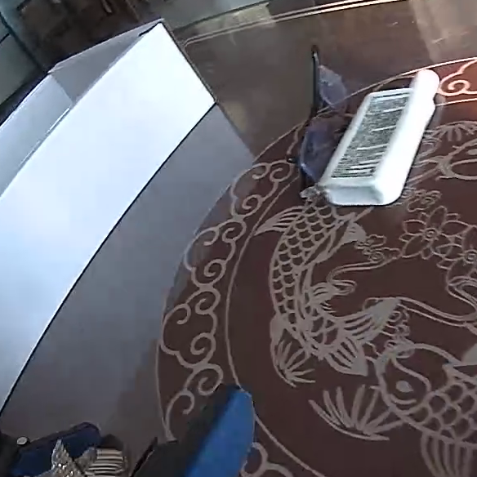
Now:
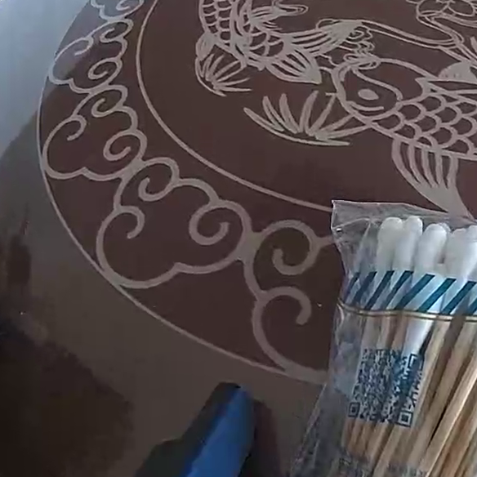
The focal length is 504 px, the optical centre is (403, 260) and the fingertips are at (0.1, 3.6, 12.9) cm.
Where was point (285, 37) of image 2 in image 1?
[338, 322]
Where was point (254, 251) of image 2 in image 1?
out of view
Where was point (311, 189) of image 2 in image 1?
out of view
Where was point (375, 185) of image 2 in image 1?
out of view
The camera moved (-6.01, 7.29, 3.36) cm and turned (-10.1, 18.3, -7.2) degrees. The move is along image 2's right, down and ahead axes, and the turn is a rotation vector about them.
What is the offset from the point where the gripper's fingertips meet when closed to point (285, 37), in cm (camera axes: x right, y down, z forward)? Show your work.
Same point in image 1: (338, 322)
Lens distortion: too large to triangulate
Depth by eye ≈ 19.3 cm
Right of the camera ≈ -5.0 cm
Down from the camera ≈ -9.4 cm
Offset = (right, down, depth) − fingertips = (-5.0, -9.4, 19.3) − (0.1, 3.6, 12.9) = (-5.1, -13.0, 6.4) cm
Is that point where the fingertips would close? no
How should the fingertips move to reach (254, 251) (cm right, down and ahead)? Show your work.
Same point in image 1: out of view, so can't triangulate
Depth by eye ≈ 14.8 cm
Right of the camera = (x − centre x) × depth ÷ focal length = (254 − 403) × 14.8 ÷ 504 = -4.4 cm
Down from the camera = (y − centre y) × depth ÷ focal length = (251 − 260) × 14.8 ÷ 504 = -0.3 cm
Offset = (right, down, depth) − fingertips = (-4.4, -0.3, 14.8) − (0.1, 3.6, 12.9) = (-4.5, -3.9, 1.9) cm
Is that point where the fingertips would close? no
